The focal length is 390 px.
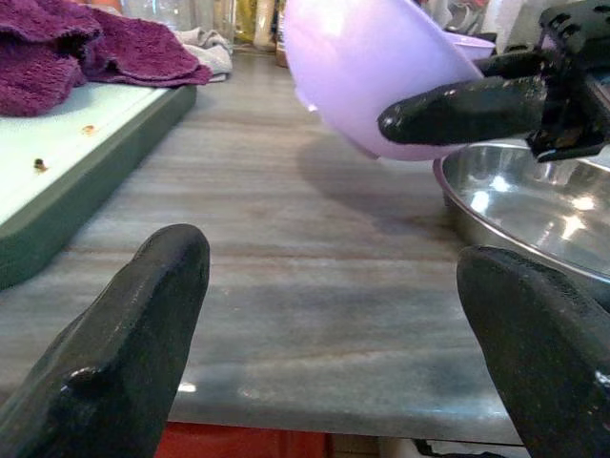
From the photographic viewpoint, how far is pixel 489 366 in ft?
0.279

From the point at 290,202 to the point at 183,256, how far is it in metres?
0.151

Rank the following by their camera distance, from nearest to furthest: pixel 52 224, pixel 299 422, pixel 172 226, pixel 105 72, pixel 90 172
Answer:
pixel 172 226 < pixel 299 422 < pixel 52 224 < pixel 90 172 < pixel 105 72

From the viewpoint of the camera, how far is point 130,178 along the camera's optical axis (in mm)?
232

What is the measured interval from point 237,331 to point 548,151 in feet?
0.469

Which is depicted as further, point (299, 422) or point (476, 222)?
point (476, 222)

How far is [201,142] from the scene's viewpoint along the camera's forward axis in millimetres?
288

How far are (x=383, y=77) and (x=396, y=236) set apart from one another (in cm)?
8.9

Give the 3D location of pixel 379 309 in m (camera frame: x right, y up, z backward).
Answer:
(0.031, -0.035, -0.167)

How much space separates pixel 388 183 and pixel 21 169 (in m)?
0.210

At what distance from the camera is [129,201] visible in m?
0.212

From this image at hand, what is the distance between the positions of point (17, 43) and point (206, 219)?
17.1 cm

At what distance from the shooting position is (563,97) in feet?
0.466

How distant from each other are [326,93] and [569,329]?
145 mm

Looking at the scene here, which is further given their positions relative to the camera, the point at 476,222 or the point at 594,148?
the point at 476,222

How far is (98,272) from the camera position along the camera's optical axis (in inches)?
6.55

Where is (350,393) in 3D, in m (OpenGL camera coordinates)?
(0.015, -0.058, -0.134)

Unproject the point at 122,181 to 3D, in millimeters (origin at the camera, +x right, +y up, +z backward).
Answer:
(-110, 27, -226)

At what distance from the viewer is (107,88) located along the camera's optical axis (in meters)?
0.297

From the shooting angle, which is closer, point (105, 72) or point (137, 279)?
point (137, 279)

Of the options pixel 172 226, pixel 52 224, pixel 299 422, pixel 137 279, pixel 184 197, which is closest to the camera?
pixel 137 279

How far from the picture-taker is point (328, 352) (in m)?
0.147

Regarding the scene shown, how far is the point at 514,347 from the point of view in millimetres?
75
